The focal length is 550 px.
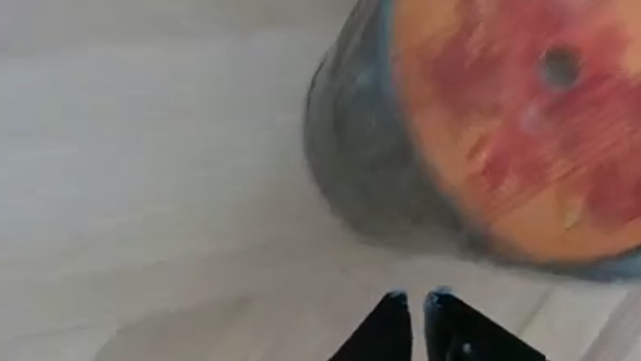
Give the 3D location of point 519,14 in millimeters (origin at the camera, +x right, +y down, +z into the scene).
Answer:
(34, -28, 92)

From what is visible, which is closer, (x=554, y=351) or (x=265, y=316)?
(x=265, y=316)

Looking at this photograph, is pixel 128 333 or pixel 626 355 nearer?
pixel 128 333

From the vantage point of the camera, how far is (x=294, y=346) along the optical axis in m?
0.301

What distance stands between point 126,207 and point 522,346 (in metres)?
0.116

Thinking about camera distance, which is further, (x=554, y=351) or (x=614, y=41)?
(x=554, y=351)

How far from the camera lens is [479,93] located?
0.089m

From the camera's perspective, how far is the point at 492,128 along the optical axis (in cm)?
8.8

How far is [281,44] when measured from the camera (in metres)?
0.165

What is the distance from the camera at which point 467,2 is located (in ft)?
0.296

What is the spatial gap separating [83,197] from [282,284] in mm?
60

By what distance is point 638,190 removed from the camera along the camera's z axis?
89 mm

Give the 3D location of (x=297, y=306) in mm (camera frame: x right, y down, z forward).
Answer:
(-12, 71, 303)

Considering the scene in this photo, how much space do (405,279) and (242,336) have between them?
0.098 meters

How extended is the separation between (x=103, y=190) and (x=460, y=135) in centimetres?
10.7

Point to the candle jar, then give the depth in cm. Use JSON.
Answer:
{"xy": [557, 78], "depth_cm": 9.1}

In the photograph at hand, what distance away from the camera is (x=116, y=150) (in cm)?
15.6

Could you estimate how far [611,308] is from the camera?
33.2 cm
